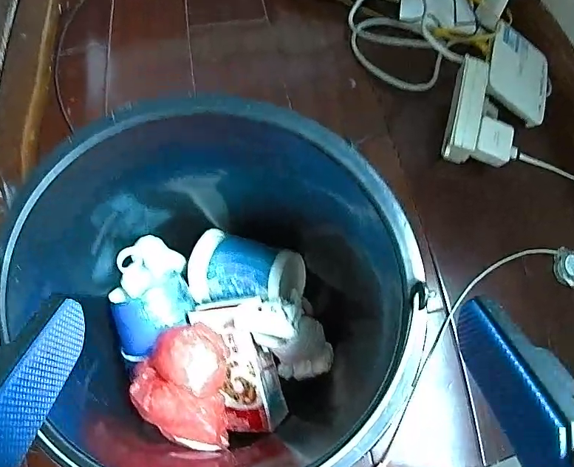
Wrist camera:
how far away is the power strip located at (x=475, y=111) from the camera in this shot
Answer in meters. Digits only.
0.513
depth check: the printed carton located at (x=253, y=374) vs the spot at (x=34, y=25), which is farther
spot at (x=34, y=25)
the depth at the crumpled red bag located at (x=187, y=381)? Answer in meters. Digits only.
0.313
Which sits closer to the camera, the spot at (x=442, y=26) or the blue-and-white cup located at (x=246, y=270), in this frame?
blue-and-white cup located at (x=246, y=270)
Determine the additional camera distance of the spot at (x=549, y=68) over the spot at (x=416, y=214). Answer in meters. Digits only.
0.083
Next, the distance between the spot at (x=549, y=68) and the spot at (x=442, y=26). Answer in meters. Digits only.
0.201
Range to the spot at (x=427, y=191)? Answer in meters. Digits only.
0.533
